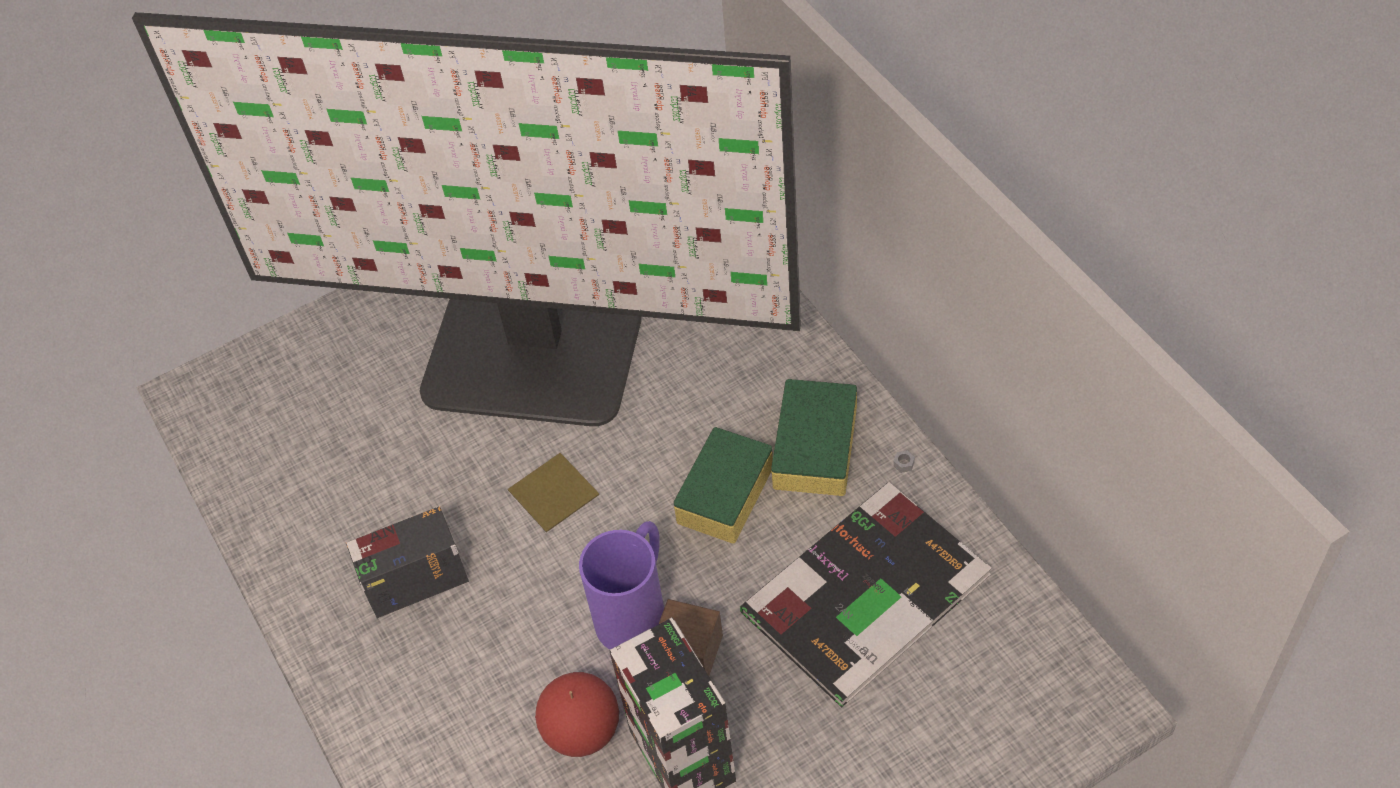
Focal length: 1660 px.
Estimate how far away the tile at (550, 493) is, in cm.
171.1
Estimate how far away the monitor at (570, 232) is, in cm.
169.7
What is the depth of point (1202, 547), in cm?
153.4
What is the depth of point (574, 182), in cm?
156.0
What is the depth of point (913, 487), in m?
1.68
